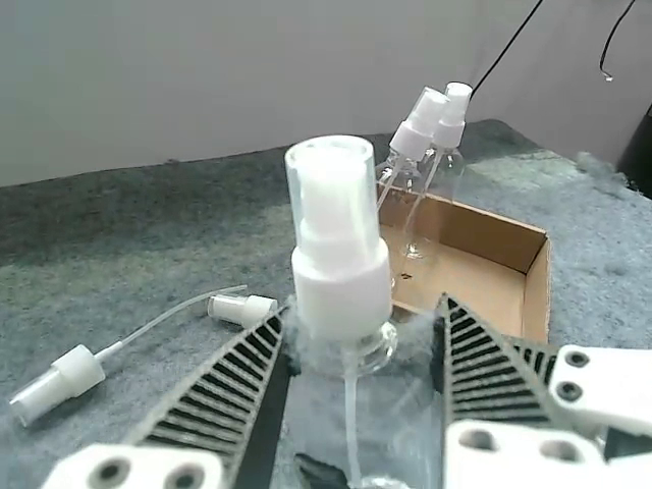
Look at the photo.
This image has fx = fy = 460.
What distance separates the surface at (320, 116) from the camera? Give it in centimeters. Digits only. 54.3
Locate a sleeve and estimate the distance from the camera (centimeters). can't see any sleeve
